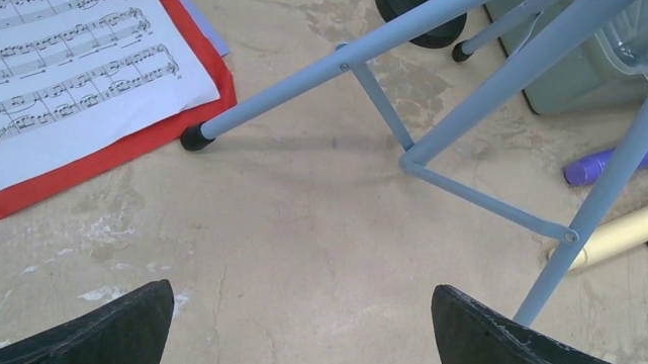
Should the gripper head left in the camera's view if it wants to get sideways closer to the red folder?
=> yes
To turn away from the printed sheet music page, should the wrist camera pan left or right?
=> right
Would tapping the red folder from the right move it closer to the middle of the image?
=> no
